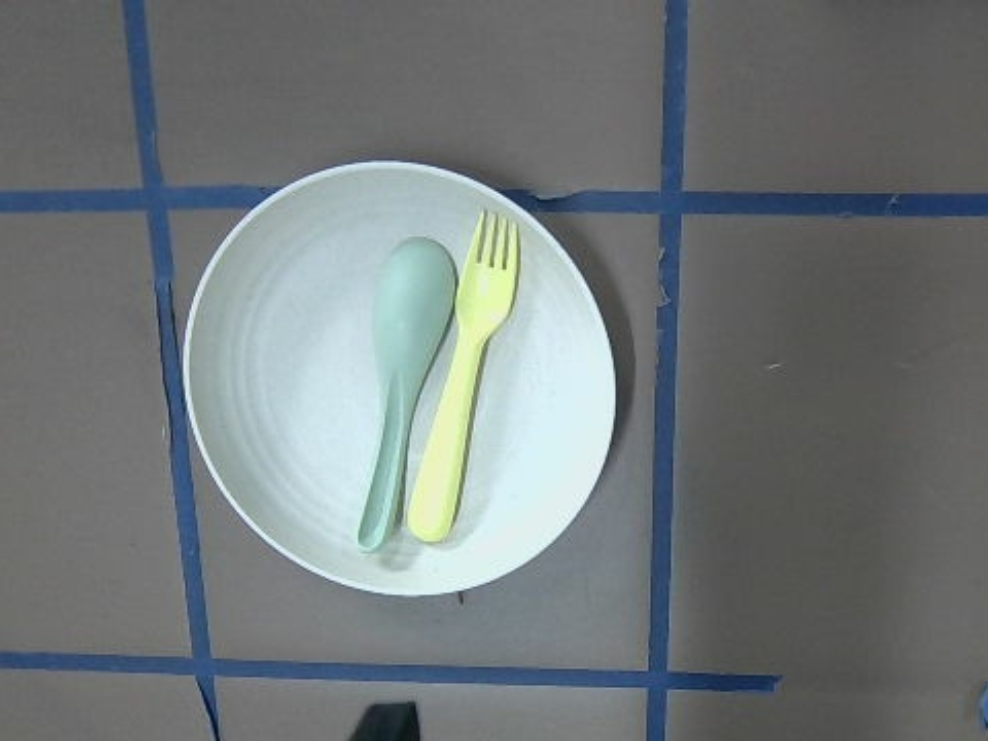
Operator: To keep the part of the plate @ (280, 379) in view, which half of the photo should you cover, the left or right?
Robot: Right.
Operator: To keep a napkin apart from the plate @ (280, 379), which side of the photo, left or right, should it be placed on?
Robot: Right.
